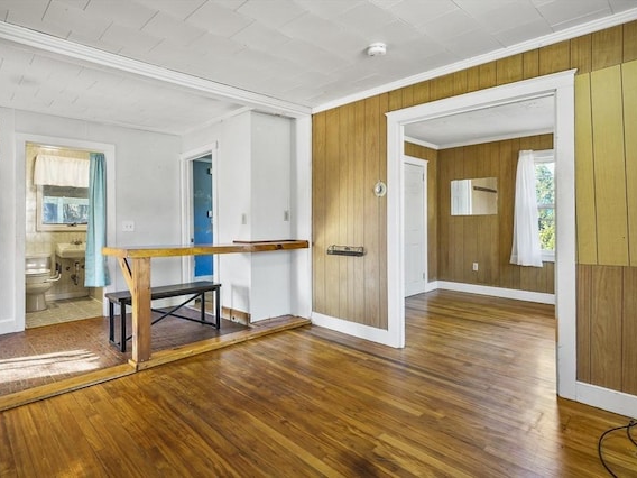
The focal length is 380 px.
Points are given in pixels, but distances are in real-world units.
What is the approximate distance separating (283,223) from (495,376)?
2643 mm

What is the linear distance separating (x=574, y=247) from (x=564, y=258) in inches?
3.7

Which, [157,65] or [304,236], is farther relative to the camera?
[304,236]

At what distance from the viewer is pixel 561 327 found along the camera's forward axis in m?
2.55

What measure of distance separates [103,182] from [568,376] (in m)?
5.07

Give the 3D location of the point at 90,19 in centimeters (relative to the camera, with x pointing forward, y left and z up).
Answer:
(231, 139, 133)

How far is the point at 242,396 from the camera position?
8.53 ft

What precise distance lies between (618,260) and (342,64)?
93.8 inches

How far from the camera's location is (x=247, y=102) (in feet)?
12.2

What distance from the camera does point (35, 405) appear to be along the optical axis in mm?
2476

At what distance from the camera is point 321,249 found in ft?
14.1

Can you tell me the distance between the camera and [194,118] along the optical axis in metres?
4.58

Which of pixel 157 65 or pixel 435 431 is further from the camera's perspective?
pixel 157 65

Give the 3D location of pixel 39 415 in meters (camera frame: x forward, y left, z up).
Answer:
(2.35, 1.72, -1.09)

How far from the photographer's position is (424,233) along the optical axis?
6.29 m

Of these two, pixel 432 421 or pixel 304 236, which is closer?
pixel 432 421

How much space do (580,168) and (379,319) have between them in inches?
81.8

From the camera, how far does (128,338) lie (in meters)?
3.67

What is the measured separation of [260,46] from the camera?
8.95 ft

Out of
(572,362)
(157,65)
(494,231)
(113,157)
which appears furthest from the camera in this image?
(494,231)

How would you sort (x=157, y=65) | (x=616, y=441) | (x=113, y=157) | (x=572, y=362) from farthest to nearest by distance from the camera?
(x=113, y=157)
(x=157, y=65)
(x=572, y=362)
(x=616, y=441)

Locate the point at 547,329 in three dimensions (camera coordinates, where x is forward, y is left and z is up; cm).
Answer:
(414, -250, -98)

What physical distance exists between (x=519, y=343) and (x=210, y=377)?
2891mm
